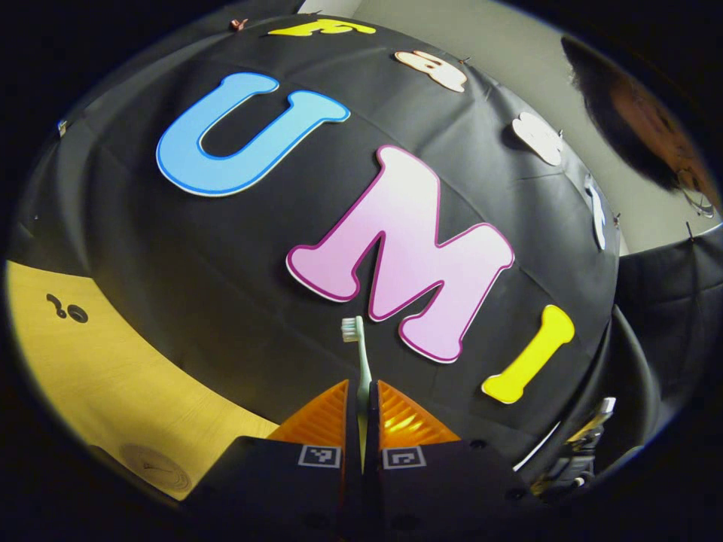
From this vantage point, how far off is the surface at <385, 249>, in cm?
35.2 cm.

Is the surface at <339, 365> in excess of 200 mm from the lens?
Yes.

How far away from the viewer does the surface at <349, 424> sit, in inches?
3.1 in.

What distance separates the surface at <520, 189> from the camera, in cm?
43.7 cm.

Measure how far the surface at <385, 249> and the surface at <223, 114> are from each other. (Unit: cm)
41.2 cm.

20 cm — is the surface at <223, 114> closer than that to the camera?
No.

